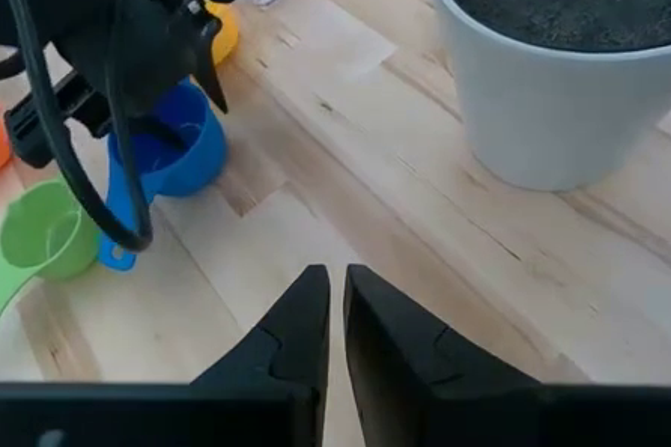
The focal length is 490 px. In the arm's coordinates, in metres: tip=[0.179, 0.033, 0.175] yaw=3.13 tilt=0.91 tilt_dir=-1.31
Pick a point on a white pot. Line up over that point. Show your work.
White pot: pixel (601, 33)
Where the gripper would land: (426, 395)
Gap right in the picture ~ 0.097 m
Gap up in the picture ~ 0.120 m
Picture right, in the arm's axes = (cos(yaw), sin(yaw)) = (cos(3.13), sin(3.13)) = (-1.000, 0.012)
Picture up, in the arm's axes = (-sin(yaw), cos(yaw)) = (-0.012, -1.000)
Move = gap right * picture right + gap up * picture up = 0.097 * (-1.000, 0.012) + 0.120 * (-0.012, -1.000) = (-0.098, -0.119) m
New position = tip + move = (0.179, 0.033) + (-0.098, -0.119) = (0.081, -0.086) m
Length of the move = sqrt((-0.098)**2 + (-0.119)**2) = 0.154 m
Lined up before the move (within 0.02 m)? 0.154 >= 0.02, so no
